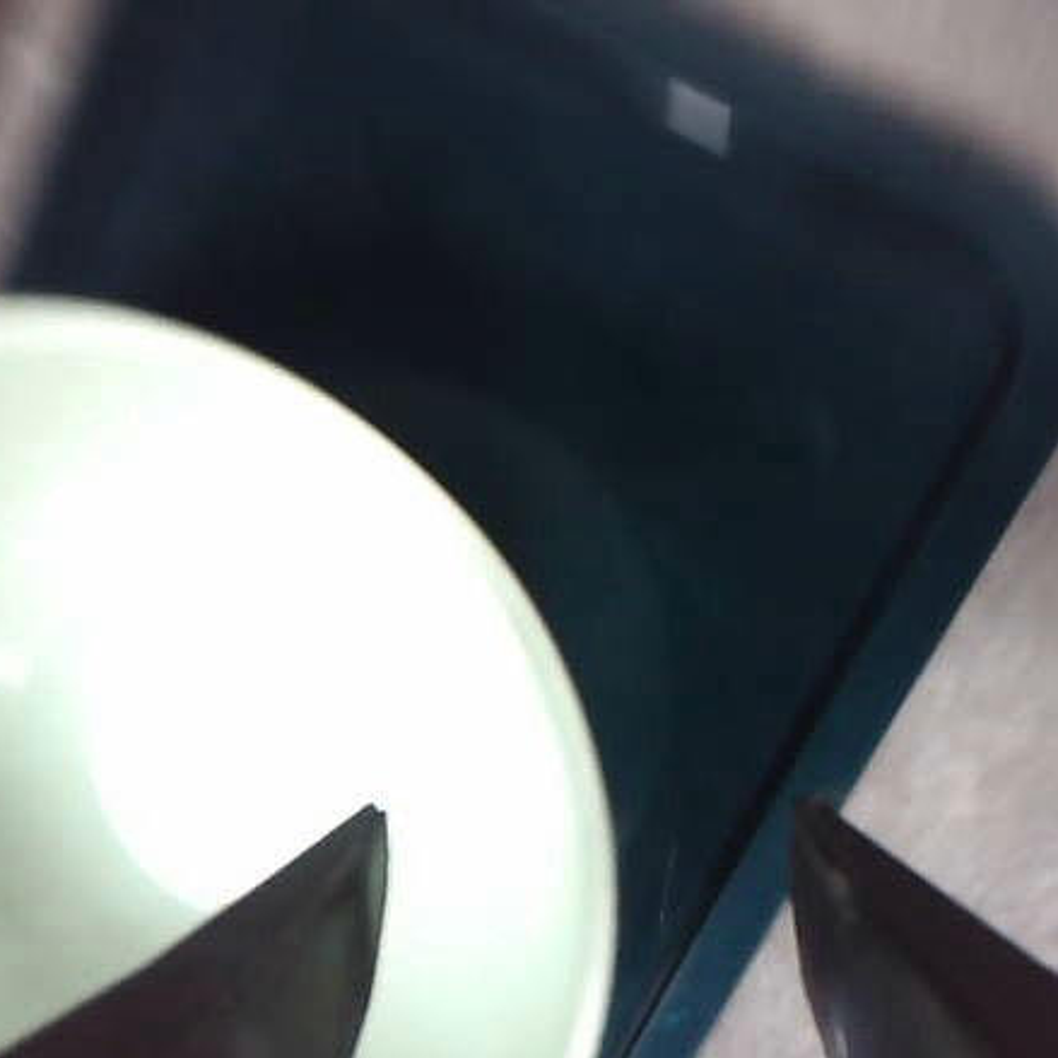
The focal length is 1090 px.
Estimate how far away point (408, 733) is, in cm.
17.5
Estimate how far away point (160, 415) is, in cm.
13.3
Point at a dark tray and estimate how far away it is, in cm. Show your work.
Position in the image: (738, 350)
Opposite edges: (38, 214), (888, 717)
Size in the image = sqrt((888 - 38)**2 + (717 - 214)**2) = 988 px
Physical size ~ 16.1 cm
Distance from the camera = focal length * physical size / size in the image = 1090 * 16.1 / 988 = 17.8 cm
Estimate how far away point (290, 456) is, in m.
0.134
